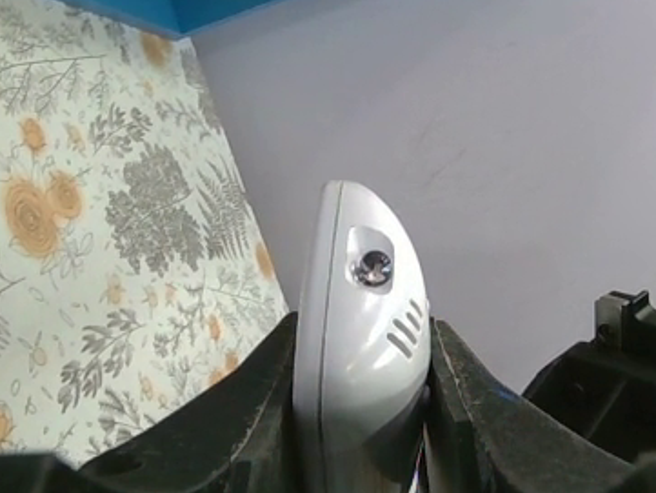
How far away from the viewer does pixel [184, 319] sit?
I'd say 21.1 inches.
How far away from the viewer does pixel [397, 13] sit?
I'd say 29.3 inches.
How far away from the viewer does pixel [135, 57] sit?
I'd say 23.3 inches.
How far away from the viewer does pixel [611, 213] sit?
I'd say 29.6 inches.
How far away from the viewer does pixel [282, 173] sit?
I'd say 31.6 inches.
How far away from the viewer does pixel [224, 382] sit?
I'd say 4.1 inches.
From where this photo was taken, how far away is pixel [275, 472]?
Close to 3.5 inches.
